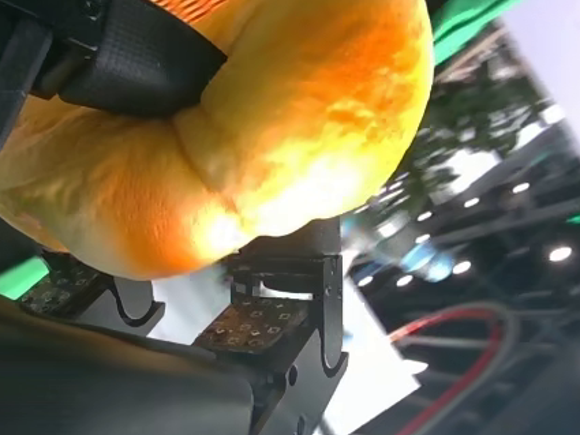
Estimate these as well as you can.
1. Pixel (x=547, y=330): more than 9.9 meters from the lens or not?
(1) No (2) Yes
(1) No
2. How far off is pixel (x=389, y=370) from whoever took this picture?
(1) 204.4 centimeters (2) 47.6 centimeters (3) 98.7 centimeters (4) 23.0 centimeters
(1) 204.4 centimeters
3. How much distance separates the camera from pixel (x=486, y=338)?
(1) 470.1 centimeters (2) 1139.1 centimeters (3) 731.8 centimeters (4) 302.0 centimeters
(1) 470.1 centimeters
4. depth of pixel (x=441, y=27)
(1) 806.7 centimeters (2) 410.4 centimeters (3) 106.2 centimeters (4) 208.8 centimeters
(3) 106.2 centimeters
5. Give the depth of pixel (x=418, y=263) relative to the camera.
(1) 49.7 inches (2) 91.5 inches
(1) 49.7 inches
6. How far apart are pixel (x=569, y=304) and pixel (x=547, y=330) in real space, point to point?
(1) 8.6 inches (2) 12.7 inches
(2) 12.7 inches
